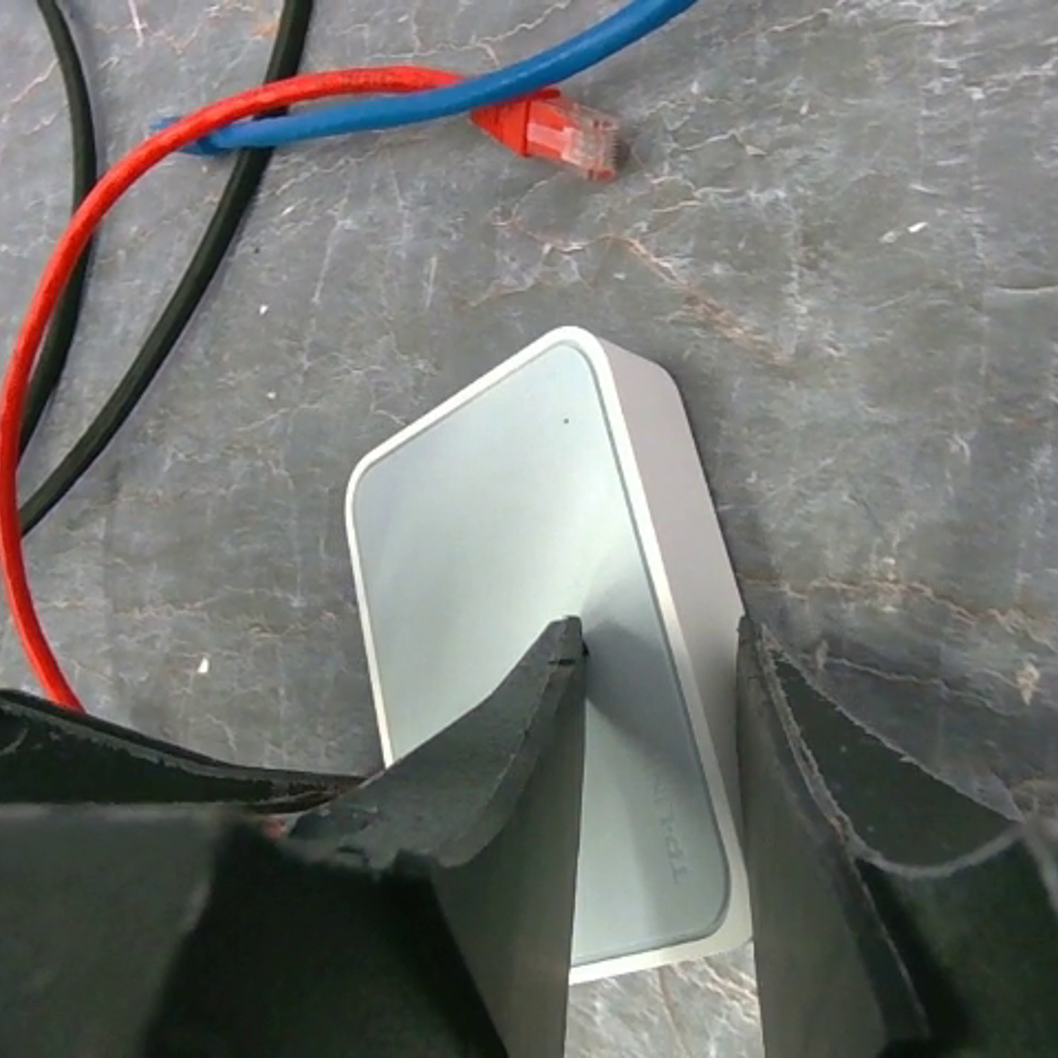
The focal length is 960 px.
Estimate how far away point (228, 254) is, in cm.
27.0
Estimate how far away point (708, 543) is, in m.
0.161
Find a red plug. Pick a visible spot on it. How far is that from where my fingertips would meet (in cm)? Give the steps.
Where the fingertips would meet: pixel (662, 642), depth ≈ 14.9 cm
Red plug: pixel (554, 131), depth ≈ 18.4 cm
Ahead = object depth - fingertip depth = 18.4 - 14.9 = 3.5 cm
Right of the fingertips ≈ -2.1 cm
Down from the fingertips ≈ -9.5 cm
Distance = √(ahead² + right² + down²) = √(3.5² + (-2.1)² + (-9.5)²) = 10.3 cm
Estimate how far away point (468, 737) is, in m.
0.097
